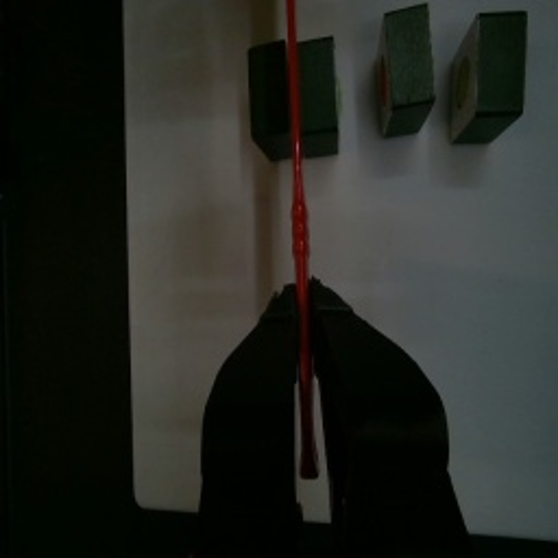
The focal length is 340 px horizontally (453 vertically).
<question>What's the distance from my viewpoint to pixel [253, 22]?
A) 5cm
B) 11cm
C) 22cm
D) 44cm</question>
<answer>C</answer>
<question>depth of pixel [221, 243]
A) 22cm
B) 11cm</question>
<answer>A</answer>
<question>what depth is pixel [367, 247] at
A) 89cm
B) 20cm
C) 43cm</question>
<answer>B</answer>
